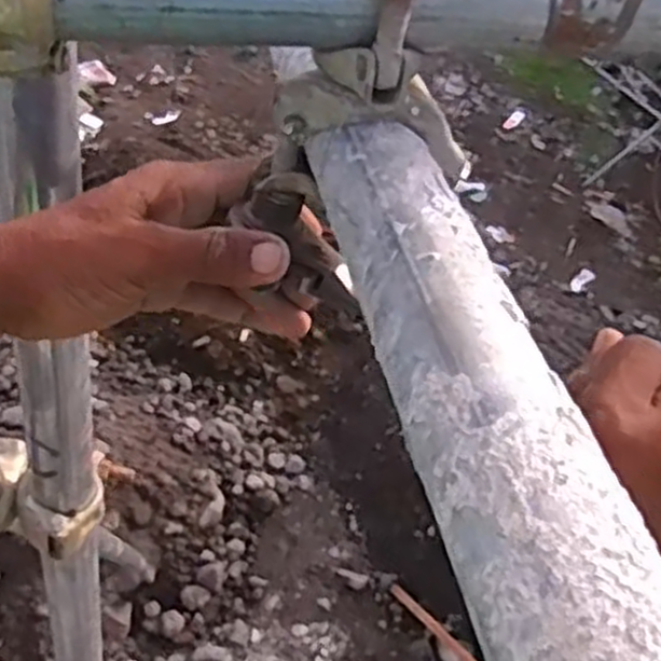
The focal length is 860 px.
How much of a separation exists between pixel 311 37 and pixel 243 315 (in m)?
0.17

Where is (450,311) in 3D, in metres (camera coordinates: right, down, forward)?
(0.037, -0.006, 0.271)

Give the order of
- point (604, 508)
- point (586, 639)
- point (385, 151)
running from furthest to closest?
point (385, 151) > point (604, 508) > point (586, 639)

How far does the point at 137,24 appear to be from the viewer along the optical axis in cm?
31.4

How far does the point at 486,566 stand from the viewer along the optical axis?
216 mm

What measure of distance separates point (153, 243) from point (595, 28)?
0.20 m

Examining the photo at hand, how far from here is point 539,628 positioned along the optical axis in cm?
19.8

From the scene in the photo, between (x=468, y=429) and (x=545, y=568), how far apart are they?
46 millimetres

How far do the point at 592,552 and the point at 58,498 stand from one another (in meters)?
0.55

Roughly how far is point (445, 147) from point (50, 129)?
0.657ft

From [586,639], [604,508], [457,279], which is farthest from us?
[457,279]

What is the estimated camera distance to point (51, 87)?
41.0 centimetres

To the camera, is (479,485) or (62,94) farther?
(62,94)

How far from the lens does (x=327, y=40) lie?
332 mm

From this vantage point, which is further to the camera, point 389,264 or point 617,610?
point 389,264

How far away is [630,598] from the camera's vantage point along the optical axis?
0.20 meters

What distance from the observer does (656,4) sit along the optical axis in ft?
1.13

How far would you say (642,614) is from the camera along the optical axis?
0.637 feet

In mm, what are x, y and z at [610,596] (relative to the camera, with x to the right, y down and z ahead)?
(61, 58, 197)

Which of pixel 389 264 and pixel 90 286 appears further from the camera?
pixel 90 286

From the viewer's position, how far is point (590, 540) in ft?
0.68

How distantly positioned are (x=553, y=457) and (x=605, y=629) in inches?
1.81

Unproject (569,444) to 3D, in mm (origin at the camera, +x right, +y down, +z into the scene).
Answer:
(62, 30, 232)
